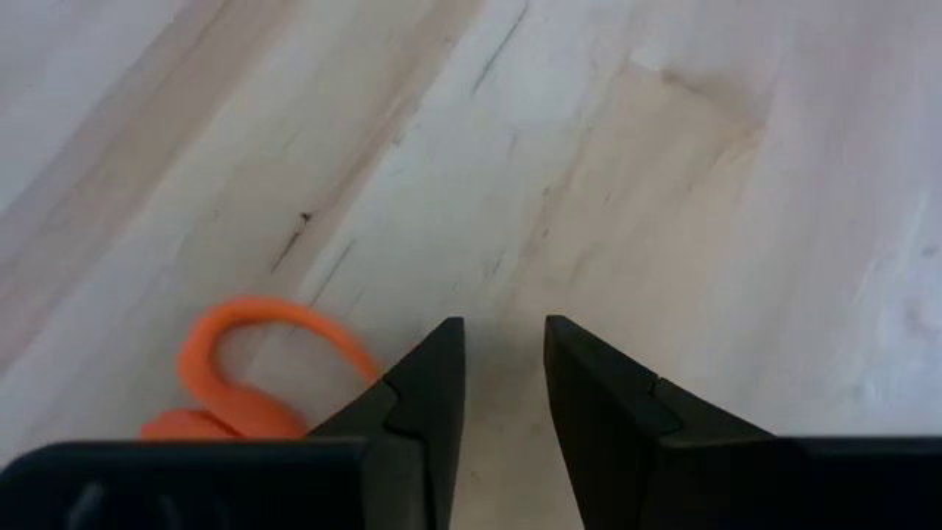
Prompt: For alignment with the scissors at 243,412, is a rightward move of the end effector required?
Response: no

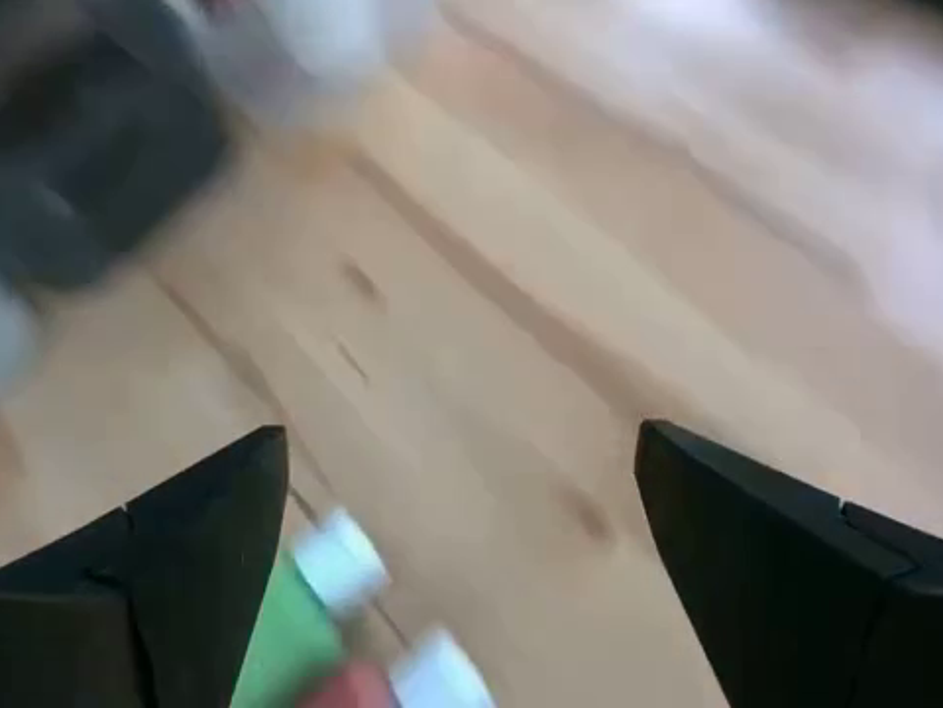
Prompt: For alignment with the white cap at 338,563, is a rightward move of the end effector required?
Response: no

